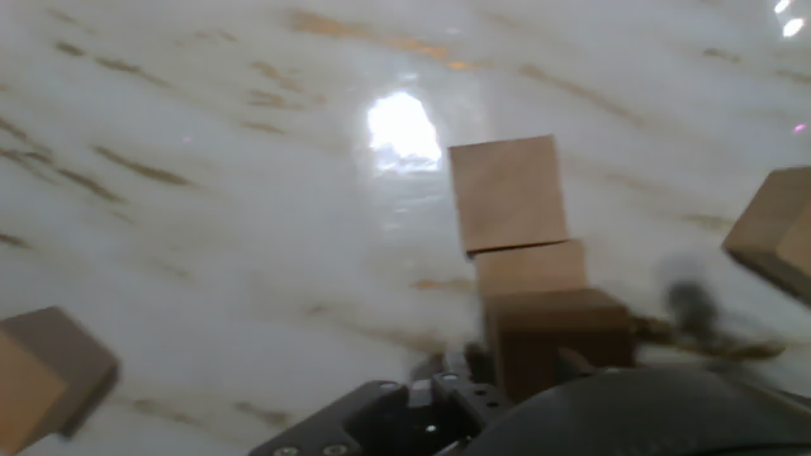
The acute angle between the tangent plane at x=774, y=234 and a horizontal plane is 89°.
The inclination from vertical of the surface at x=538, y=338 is 88°.
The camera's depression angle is 85°.
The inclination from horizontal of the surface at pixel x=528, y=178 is 2°.
